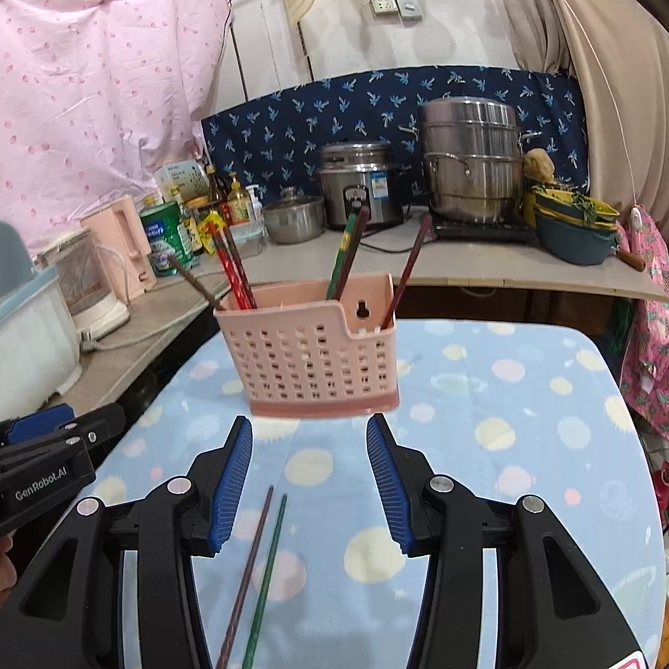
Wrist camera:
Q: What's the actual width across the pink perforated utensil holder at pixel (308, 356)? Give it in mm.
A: 179 millimetres
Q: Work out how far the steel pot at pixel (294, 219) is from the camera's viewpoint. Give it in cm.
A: 84.1 centimetres
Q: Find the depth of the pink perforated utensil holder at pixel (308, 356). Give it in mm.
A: 334 millimetres
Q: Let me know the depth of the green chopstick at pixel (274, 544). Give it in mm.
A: 249 millimetres
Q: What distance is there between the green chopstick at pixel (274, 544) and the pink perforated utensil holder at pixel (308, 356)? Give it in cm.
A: 19.3 centimetres
